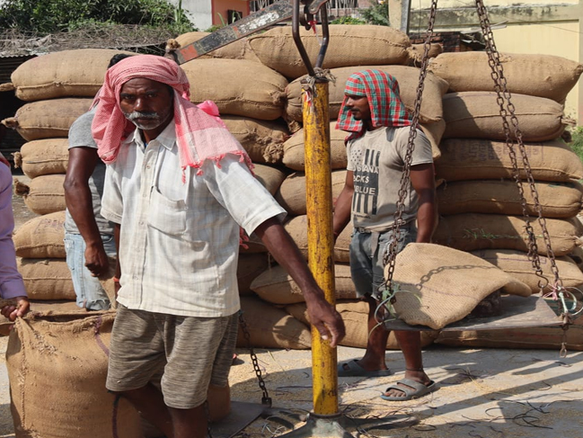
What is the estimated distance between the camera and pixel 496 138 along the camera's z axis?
5.52 m

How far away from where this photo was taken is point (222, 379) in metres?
3.19

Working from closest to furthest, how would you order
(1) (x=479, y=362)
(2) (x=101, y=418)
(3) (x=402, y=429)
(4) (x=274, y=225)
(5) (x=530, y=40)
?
1. (4) (x=274, y=225)
2. (2) (x=101, y=418)
3. (3) (x=402, y=429)
4. (1) (x=479, y=362)
5. (5) (x=530, y=40)

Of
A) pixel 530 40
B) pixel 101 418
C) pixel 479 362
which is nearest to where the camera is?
pixel 101 418

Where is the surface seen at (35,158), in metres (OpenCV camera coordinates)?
(-1.71, -0.40, 5.37)

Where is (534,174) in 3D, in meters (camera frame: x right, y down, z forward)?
(1.54, -0.29, 5.48)

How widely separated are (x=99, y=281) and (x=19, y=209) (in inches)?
326

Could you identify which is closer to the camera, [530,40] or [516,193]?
[516,193]

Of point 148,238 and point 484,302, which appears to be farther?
point 484,302

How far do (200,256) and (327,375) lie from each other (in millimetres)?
1048

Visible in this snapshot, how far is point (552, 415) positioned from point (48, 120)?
3.51 m

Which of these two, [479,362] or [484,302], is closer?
[484,302]

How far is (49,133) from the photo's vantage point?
545 centimetres

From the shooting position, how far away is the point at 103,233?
3927mm

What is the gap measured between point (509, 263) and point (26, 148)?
3.26 m

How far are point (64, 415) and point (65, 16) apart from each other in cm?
1918

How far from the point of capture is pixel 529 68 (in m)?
5.71

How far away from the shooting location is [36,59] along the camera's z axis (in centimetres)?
559

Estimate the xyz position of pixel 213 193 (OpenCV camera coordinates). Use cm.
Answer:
(-27, -9, 279)

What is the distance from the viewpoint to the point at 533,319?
11.6 feet

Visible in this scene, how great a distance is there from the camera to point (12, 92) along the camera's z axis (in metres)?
17.3

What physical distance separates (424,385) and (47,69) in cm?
316

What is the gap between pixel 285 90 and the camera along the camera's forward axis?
5187 millimetres
